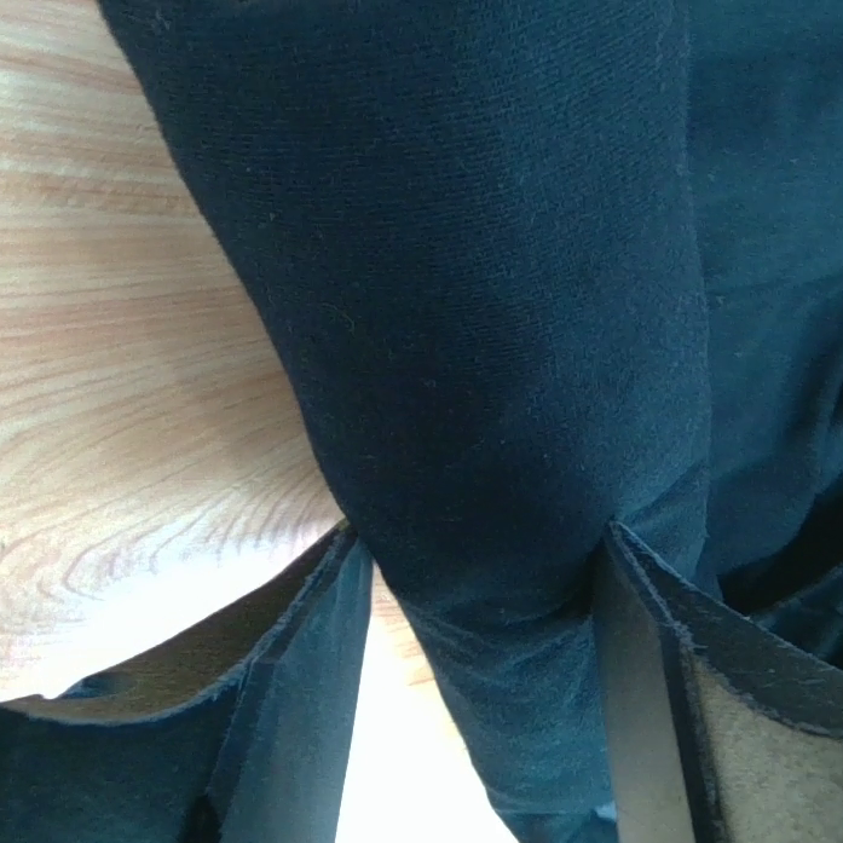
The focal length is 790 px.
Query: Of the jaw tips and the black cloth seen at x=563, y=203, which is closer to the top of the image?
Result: the black cloth seen at x=563, y=203
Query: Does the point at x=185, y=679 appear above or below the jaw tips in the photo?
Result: below
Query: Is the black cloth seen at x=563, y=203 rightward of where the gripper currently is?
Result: yes
